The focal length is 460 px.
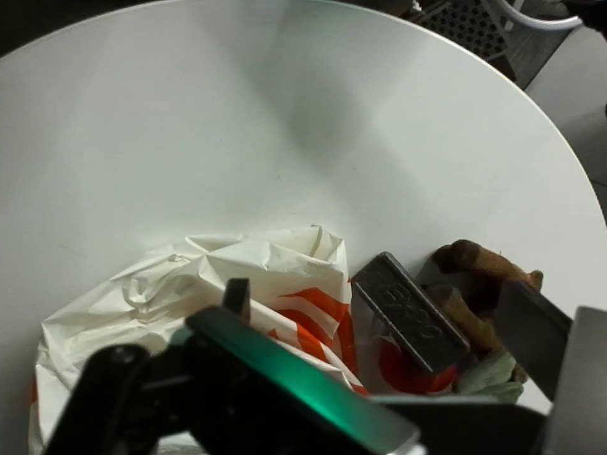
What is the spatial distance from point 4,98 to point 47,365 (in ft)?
0.757

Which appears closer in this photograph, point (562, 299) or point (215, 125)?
point (215, 125)

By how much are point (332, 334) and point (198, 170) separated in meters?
0.207

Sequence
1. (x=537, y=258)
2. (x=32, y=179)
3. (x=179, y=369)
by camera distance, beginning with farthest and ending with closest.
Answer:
(x=537, y=258) → (x=32, y=179) → (x=179, y=369)

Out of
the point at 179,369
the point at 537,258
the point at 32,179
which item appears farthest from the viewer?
the point at 537,258

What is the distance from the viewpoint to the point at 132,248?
45.3 cm

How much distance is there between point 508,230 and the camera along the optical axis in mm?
513

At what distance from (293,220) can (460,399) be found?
37.7 centimetres

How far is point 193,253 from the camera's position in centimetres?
45.3

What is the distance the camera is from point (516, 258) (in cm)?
52.8

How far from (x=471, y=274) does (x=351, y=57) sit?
0.269m

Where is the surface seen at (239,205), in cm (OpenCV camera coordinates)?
(-6.4, -2.2, 45.6)

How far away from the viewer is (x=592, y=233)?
53.4cm

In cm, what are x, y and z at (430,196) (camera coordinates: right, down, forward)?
(13.0, -3.2, 48.3)

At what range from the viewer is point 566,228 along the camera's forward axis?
52.5cm

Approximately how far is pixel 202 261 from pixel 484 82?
1.055 ft

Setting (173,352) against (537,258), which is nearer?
(173,352)

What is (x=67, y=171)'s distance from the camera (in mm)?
418

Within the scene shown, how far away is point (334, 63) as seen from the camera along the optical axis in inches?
16.77

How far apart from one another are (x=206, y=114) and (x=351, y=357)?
0.950 ft

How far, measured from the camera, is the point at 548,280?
0.547 metres

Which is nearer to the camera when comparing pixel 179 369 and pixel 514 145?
pixel 179 369

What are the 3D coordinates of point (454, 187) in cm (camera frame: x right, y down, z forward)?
(15.6, -4.1, 48.5)
